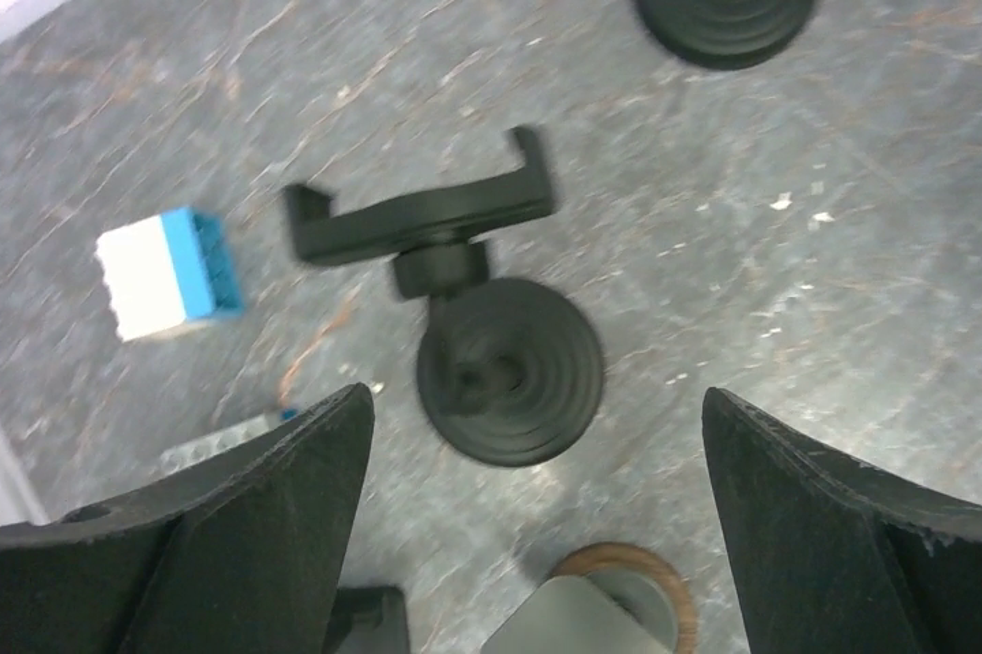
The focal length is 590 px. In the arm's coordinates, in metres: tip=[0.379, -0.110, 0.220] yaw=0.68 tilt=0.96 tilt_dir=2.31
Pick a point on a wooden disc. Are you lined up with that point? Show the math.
Wooden disc: pixel (606, 555)
Going straight down, the gripper lands at: (571, 384)
Error right in the picture ≈ 0.018 m
Error up in the picture ≈ -0.100 m
Picture right, in the arm's axes = (cos(yaw), sin(yaw)) = (cos(0.68), sin(0.68)) = (0.778, 0.629)
Picture up, in the arm's axes = (-sin(yaw), cos(yaw)) = (-0.629, 0.778)
Move = error right × picture right + error up × picture up = 0.018 × (0.778, 0.629) + (-0.100) × (-0.629, 0.778) = (0.077, -0.066) m
New position = tip + move = (0.379, -0.110) + (0.077, -0.066) = (0.456, -0.176) m
Distance to move = √(0.077² + (-0.066)²) = 0.101 m
Lined up (within 0.02 m)? 0.101 ≥ 0.02, so no
